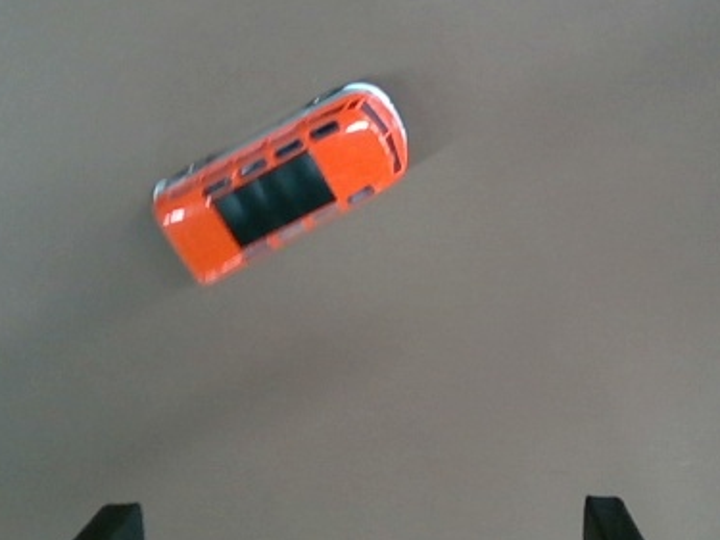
1. What's the camera's distance to pixel (699, 389)?
1: 0.460 m
2: 0.237 m
1: 0.460 m
2. What's the camera's distance to pixel (237, 22)?
1: 0.245 m
2: 0.166 m
3: 0.362 m
3: 0.362 m
3. What's the camera's distance to pixel (379, 214)?
1: 1.087 m
2: 0.245 m
3: 0.402 m
4: 0.661 m
3: 0.402 m
4. What's the camera's distance to pixel (467, 293)?
1: 0.422 m
2: 0.803 m
1: 0.422 m
5. What's the camera's distance to pixel (586, 235)?
1: 0.416 m
2: 0.782 m
1: 0.416 m
6. What's the camera's distance to pixel (404, 464)?
1: 0.458 m
2: 0.158 m
3: 0.225 m
4: 0.321 m
1: 0.458 m
7. Depth reading at pixel (649, 417)?
1: 0.227 m
2: 0.944 m
3: 0.463 m
4: 1.927 m
3: 0.463 m
